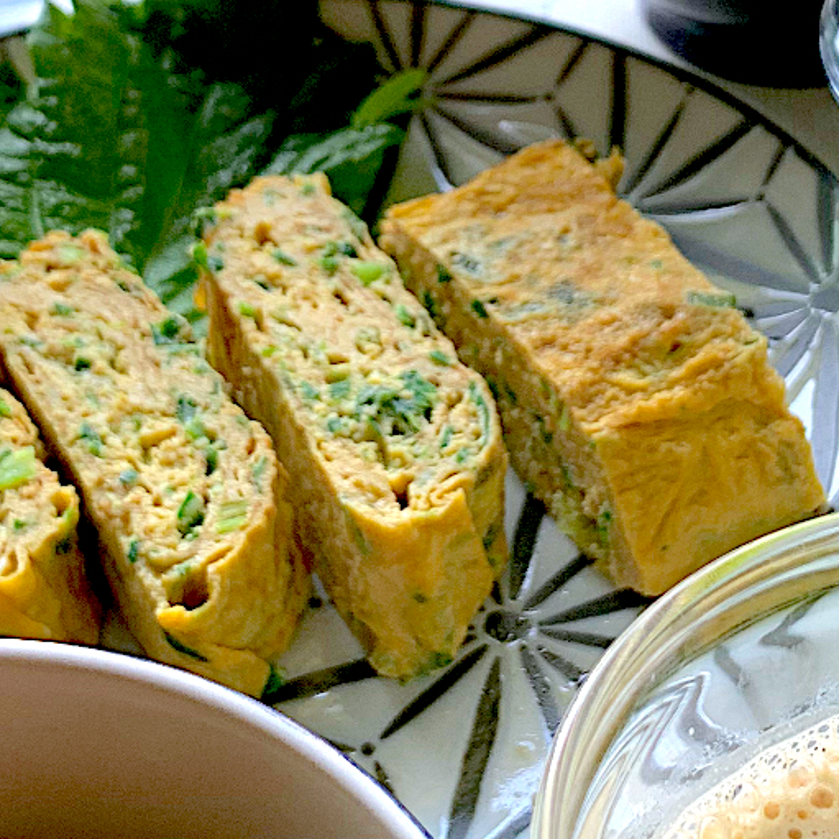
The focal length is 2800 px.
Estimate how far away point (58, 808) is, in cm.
33.5
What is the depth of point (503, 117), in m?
0.499
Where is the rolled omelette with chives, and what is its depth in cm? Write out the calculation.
Location: (358, 417)
Opposite edges: (255, 183), (452, 659)
Size in pixels = √((452 - 255)² + (659 - 183)²) = 515 px
Physical size ≈ 8.0 cm
Distance = focal length · physical size / size in pixels = 2800 · 8.0 / 515 = 43.5 cm
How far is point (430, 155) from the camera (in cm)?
49.8
